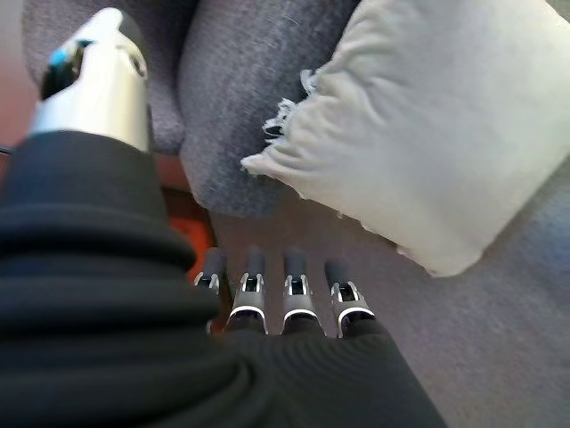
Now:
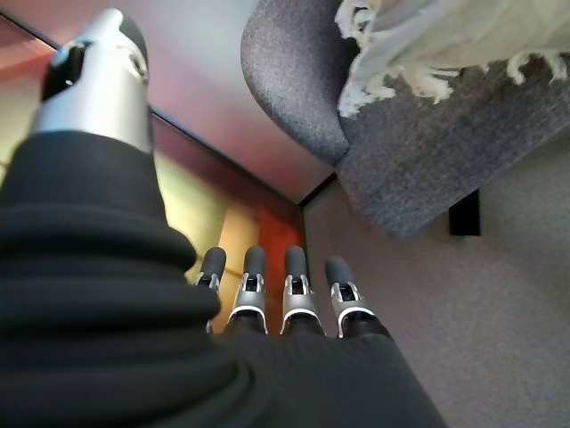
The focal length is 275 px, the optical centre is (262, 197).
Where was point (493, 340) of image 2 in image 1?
[378, 270]
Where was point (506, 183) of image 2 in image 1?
hidden
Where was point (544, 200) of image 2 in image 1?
hidden
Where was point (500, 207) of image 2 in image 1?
hidden
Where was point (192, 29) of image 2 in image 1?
out of view
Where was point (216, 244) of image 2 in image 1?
hidden
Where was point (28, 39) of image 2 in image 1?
out of view
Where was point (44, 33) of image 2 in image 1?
out of view
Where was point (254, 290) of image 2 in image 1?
on the gripper
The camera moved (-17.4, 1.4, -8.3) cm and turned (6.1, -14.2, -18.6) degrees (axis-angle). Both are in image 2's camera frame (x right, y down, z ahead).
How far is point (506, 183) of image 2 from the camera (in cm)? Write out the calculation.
Match in image 1: hidden, so can't triangulate
Depth ~ 74.4 cm
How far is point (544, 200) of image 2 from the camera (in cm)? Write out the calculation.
Match in image 1: hidden, so can't triangulate
Depth ~ 65.7 cm
